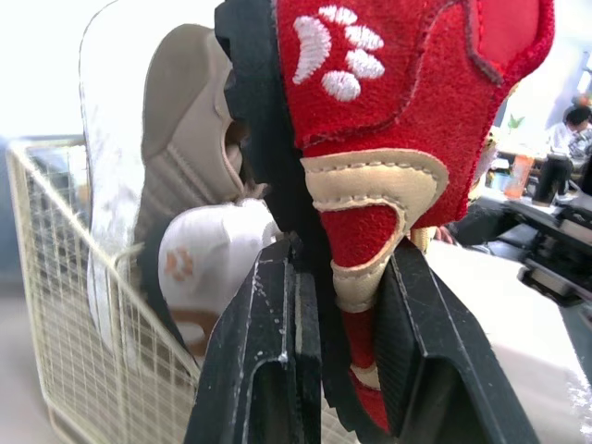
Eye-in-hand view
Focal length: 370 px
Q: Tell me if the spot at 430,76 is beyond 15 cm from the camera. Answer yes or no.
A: no
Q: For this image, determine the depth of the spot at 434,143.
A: about 6.5 cm
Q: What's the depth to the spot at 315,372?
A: about 6.2 cm
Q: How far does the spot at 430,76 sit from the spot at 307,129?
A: about 2.3 cm
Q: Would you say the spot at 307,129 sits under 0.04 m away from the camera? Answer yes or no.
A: no
